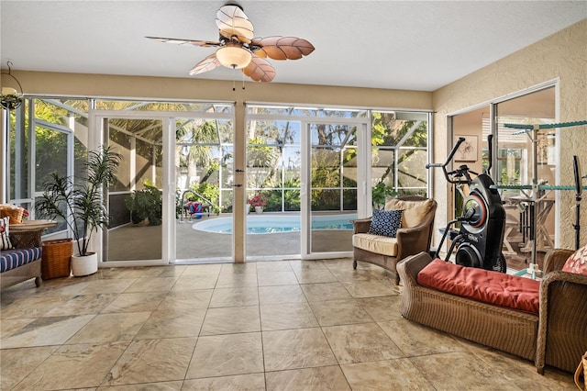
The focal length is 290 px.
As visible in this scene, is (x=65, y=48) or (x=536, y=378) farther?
(x=65, y=48)

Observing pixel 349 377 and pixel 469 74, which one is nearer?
pixel 349 377

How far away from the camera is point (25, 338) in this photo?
2053 millimetres

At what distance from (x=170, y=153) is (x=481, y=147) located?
531 centimetres

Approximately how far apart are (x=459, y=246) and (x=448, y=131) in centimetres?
201

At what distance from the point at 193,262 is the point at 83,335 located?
77.8 inches

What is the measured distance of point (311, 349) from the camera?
191cm

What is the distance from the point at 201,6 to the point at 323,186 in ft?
8.89

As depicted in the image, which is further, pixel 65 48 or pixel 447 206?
pixel 447 206

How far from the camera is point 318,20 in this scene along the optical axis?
256cm

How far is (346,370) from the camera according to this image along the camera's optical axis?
169 centimetres

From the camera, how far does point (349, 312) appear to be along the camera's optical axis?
246 cm

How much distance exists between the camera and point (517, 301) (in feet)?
5.86

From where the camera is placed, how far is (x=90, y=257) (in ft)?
11.5

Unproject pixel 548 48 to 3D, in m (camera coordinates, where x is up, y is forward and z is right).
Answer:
(1.47, 2.86, 2.56)

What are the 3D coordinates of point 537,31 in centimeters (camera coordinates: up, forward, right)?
(158, 275, 235)

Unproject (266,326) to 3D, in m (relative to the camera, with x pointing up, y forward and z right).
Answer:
(-1.02, 2.23, -0.21)

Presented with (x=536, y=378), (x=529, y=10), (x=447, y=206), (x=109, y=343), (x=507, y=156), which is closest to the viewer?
(x=536, y=378)

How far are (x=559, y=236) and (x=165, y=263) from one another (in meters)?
4.60

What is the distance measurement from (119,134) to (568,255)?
16.1ft

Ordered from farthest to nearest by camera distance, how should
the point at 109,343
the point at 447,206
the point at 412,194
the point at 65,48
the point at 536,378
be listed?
the point at 412,194, the point at 447,206, the point at 65,48, the point at 109,343, the point at 536,378

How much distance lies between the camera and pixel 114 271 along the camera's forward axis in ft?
12.2

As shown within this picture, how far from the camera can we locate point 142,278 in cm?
342
